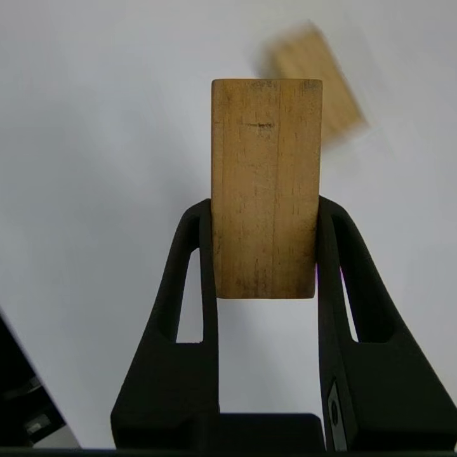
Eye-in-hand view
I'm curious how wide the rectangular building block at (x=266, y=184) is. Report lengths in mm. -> 31 millimetres.
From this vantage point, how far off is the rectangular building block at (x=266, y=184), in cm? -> 12.0 centimetres.
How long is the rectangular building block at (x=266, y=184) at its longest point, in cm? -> 6.4 centimetres.
